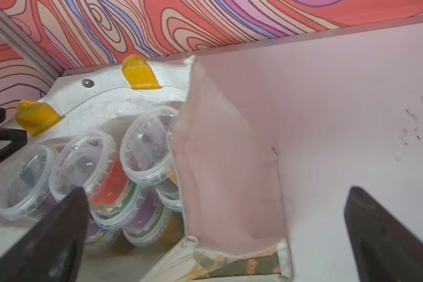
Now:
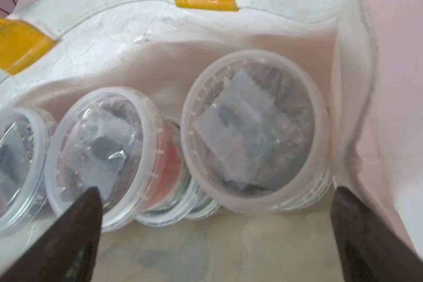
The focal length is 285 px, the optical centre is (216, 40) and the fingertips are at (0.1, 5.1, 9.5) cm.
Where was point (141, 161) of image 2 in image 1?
[98, 164]
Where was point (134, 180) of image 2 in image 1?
[93, 173]
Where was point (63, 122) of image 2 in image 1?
[63, 151]
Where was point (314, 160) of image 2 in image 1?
[171, 150]
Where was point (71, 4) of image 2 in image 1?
[75, 93]
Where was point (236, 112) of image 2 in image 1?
[150, 137]
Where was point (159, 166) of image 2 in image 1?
[109, 168]
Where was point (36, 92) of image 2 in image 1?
[48, 141]
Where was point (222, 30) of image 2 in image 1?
[157, 102]
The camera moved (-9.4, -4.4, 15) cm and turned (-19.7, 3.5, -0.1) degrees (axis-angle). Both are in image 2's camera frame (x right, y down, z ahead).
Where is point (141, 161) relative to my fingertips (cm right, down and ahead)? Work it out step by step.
In image 1: (98, 164)
Lens distortion: small
Corrected for the turn = (98, 164) rotated by (19.7, -3.5, 0.1) degrees = (88, 60)
Shift in y = 60 - 161 = -101 px
Pixels from centre = 60 - 40 = 20 px
Depth = (focal length * move down - pixels from centre * move ahead) / shift = (285 * (-4.4) - 20 * 15) / (-101) = (-1254 - 300) / (-101) = -1554 / (-101) = 15.4 cm
Right of the camera: about -4.0 cm
Down from the camera: about 6.0 cm
Offset = (right, down, depth) - fingertips = (-4.0, 6.0, 15.4) - (0.1, 5.1, 9.5) = (-4.1, 0.9, 5.9) cm
Would the fingertips close on that exact spot? no
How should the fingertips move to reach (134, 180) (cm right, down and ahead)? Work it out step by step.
In image 1: (93, 173)
Lens distortion: small
Corrected for the turn = (93, 173) rotated by (19.7, -3.5, 0.1) degrees = (84, 68)
Shift in y = 68 - 180 = -112 px
Pixels from centre = 68 - 40 = 28 px
Depth = (focal length * move down - pixels from centre * move ahead) / shift = (285 * (-4.4) - 28 * 15) / (-112) = (-1254 - 420) / (-112) = -1674 / (-112) = 14.9 cm
Right of the camera: about -4.2 cm
Down from the camera: about 6.8 cm
Offset = (right, down, depth) - fingertips = (-4.2, 6.8, 14.9) - (0.1, 5.1, 9.5) = (-4.3, 1.7, 5.4) cm
Would the fingertips close on that exact spot? no
